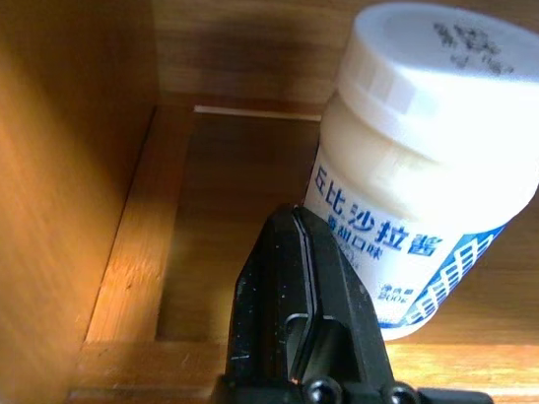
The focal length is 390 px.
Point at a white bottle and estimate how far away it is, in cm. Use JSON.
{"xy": [451, 108], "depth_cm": 7.0}
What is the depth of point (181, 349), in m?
0.124
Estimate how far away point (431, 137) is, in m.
0.074
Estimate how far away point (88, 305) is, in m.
0.127
